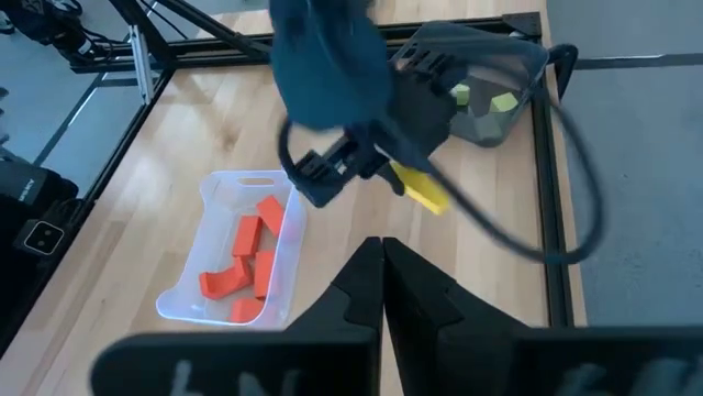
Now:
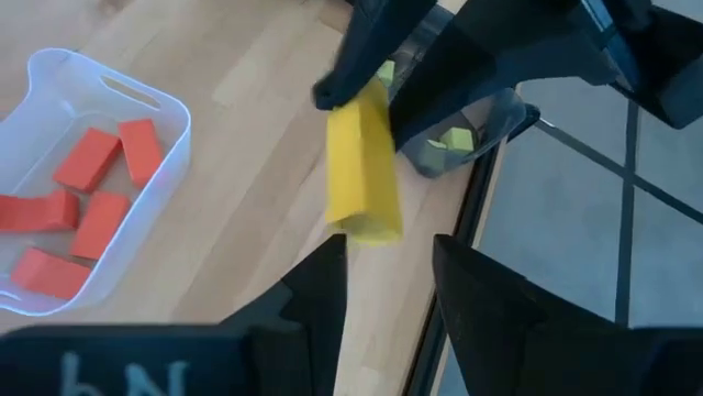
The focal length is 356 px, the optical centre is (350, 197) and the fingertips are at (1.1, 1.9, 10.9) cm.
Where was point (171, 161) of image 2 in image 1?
[292, 215]
